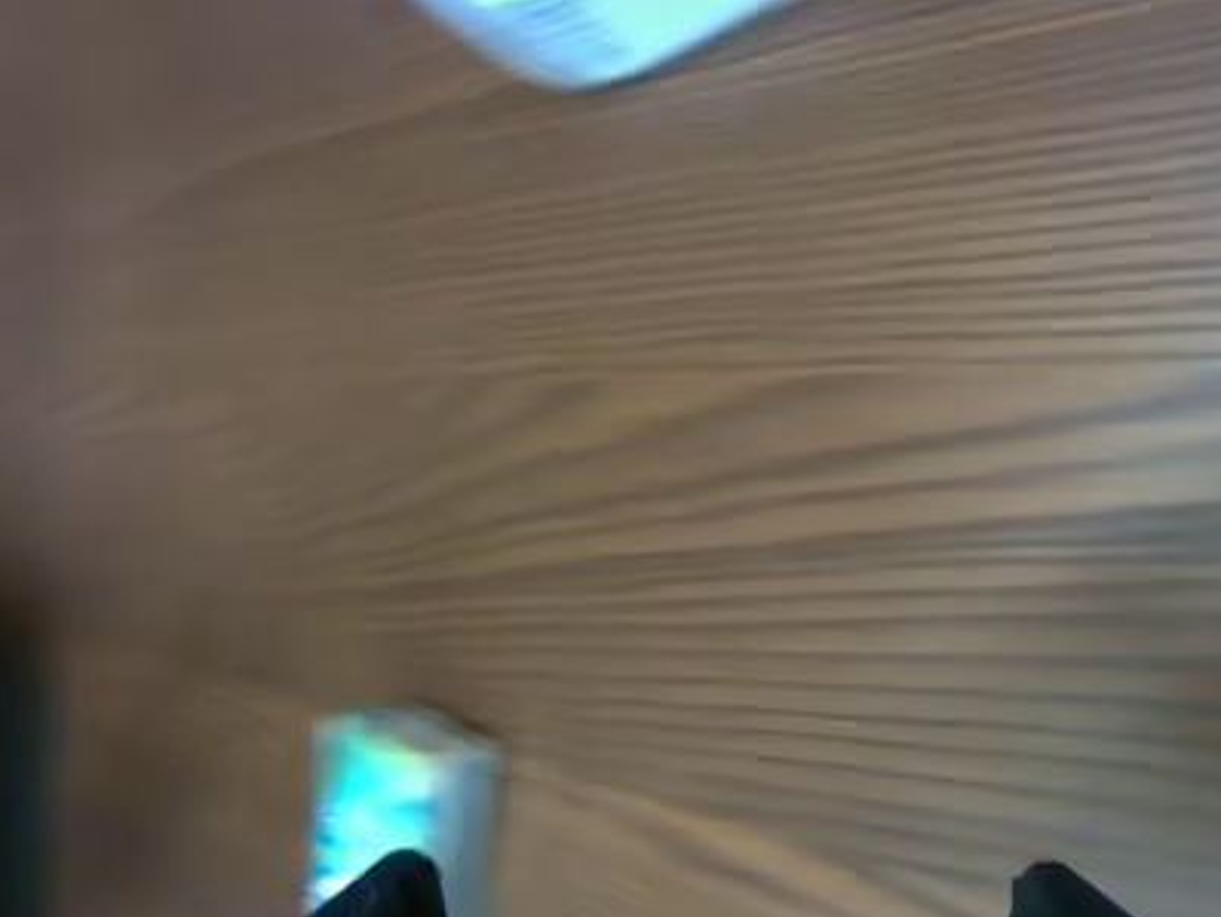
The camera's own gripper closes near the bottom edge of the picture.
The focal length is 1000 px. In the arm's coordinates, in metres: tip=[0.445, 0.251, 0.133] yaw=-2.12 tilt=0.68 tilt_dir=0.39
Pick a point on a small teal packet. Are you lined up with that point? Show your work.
Small teal packet: at (394, 808)
Going straight down, the gripper lands at: (1111, 684)
Error right in the picture ≈ -0.203 m
Error up in the picture ≈ -0.056 m
Picture right, in the arm's axes = (cos(yaw), sin(yaw)) = (cos(-2.12), sin(-2.12)) = (-0.522, -0.853)
Picture up, in the arm's axes = (-sin(yaw), cos(yaw)) = (0.853, -0.522)
Move = error right × picture right + error up × picture up = -0.203 × (-0.522, -0.853) + (-0.056) × (0.853, -0.522) = (0.058, 0.202) m
Target = tip + move = (0.445, 0.251) + (0.058, 0.202) = (0.503, 0.453) m
Distance to move = √(0.058² + 0.202²) = 0.210 m
Lined up (within 0.02 m)? 0.210 ≥ 0.02, so no
